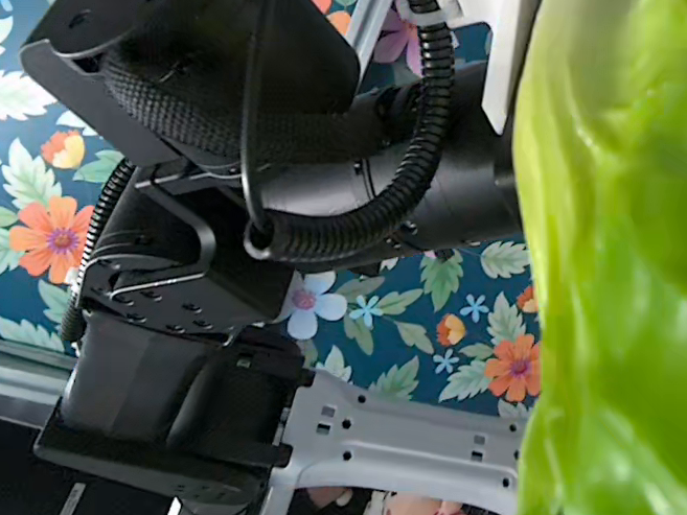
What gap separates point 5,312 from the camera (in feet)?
2.793

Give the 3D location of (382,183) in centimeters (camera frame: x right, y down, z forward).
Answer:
(1.3, -2.2, 22.8)

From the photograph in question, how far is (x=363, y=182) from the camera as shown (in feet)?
0.759

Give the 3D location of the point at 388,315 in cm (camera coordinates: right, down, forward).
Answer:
(5.6, 6.0, 84.7)

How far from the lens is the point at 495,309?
0.831 metres

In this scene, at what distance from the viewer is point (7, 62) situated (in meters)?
0.749

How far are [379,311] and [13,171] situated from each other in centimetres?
36.6

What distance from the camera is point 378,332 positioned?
85.8cm

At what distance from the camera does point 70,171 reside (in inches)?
31.00

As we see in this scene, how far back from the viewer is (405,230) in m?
0.237

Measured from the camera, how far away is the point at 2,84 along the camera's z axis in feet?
2.488

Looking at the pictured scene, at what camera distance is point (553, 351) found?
8.0 cm

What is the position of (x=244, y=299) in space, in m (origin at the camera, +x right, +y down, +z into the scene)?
(-0.030, 0.012, 0.276)
